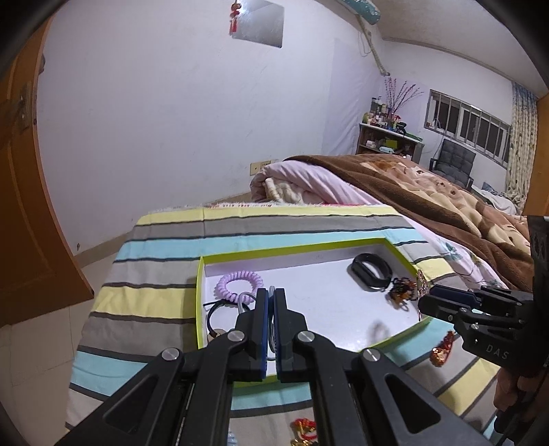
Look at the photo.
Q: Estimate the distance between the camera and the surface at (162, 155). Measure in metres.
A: It's roughly 0.97 metres from the lens.
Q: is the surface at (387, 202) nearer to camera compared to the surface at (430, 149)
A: Yep.
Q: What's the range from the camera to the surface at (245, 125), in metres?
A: It's 1.21 metres away.
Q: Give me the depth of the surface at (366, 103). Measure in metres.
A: It's 1.93 metres away.
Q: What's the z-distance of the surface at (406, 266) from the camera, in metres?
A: Looks like 0.26 metres.
